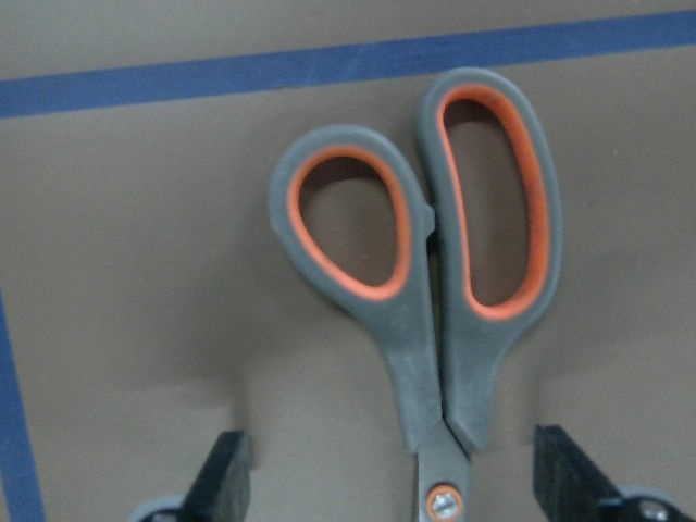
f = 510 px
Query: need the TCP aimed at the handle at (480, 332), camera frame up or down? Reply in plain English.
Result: To face the handle at (480, 332) head-on, the arm should shift in its camera frame up.
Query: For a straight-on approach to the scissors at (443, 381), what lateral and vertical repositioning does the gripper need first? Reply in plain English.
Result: Lining the jaws up with the scissors at (443, 381) requires a translation of 1.5 cm right and 2.4 cm up.
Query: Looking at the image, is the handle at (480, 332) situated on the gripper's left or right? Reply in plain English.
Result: From the hand's current position, the handle at (480, 332) is to the right.
